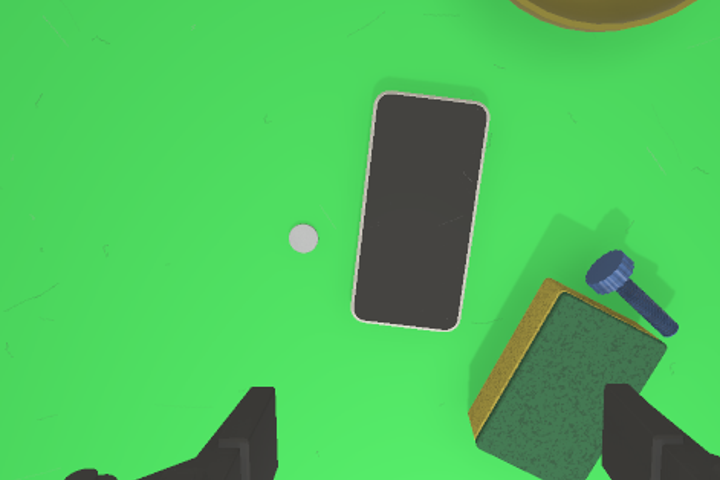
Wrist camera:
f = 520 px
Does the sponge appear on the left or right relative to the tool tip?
right
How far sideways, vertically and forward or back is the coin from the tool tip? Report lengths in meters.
left 0.067 metres, up 0.010 metres, forward 0.215 metres
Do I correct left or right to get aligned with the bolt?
right
